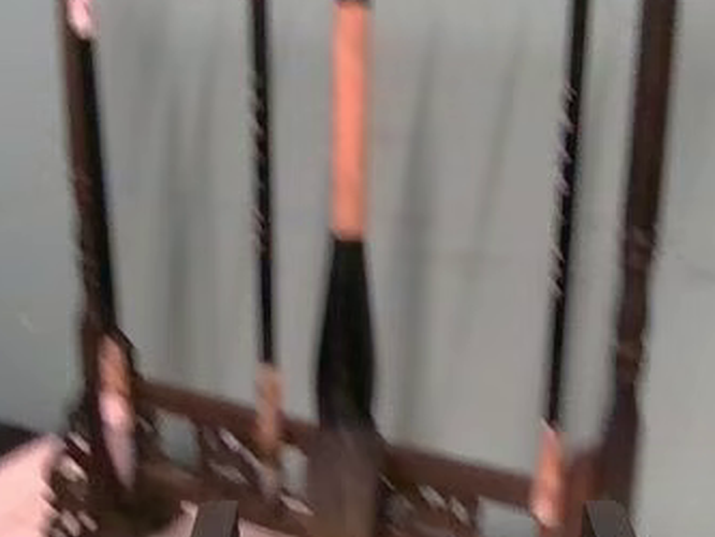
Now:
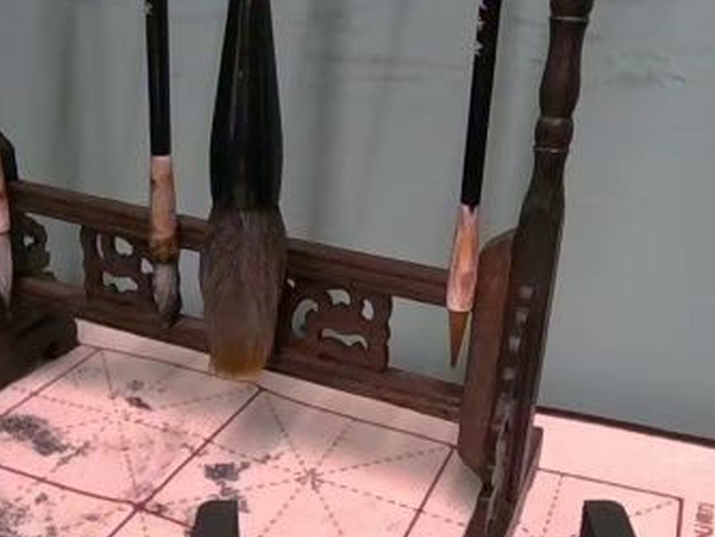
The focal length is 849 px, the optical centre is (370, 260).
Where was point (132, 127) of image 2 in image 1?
[236, 317]
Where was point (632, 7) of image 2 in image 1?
[701, 212]
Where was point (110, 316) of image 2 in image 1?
hidden
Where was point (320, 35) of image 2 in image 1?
[409, 235]
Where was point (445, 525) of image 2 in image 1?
out of view
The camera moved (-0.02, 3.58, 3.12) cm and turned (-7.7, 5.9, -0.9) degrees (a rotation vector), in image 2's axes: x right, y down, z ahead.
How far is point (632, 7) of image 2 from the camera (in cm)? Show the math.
Same point in image 1: (701, 212)
Lens distortion: small
With the camera's turn undone = (701, 212) rotated by (7.7, -5.9, 0.9) degrees = (610, 104)
Parallax in y = 104 - 7 = 97 px
Pixels from centre = 104 - 260 = -156 px
Depth = (focal length · move down - pixels from centre · move ahead) / parallax = (849 · 3.58 - (-156) · 3.12) / 97 = (3039.42 - (-486.72)) / 97 = 3526.14 / 97 = 36.4 cm
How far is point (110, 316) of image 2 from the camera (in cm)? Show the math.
Same point in image 1: hidden, so can't triangulate
Depth ≈ 37.2 cm
